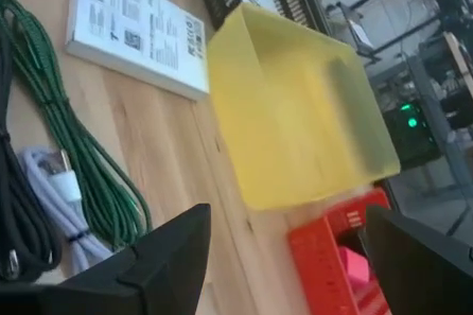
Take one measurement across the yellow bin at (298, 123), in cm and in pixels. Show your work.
Physical span ~ 22.8 cm
Edge pixels: (262, 7), (327, 197)
Span in pixels = sqrt((327 - 262)**2 + (197 - 7)**2) = 201 px
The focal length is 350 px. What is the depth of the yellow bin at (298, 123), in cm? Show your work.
Depth = focal length * physical span / span in pixels = 350 * 22.8 / 201 = 39.7 cm
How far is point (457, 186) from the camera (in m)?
2.777
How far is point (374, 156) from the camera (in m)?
0.475
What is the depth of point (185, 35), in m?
0.306
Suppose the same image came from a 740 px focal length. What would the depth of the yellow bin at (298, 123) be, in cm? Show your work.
Depth = focal length * physical span / span in pixels = 740 * 22.8 / 201 = 83.9 cm
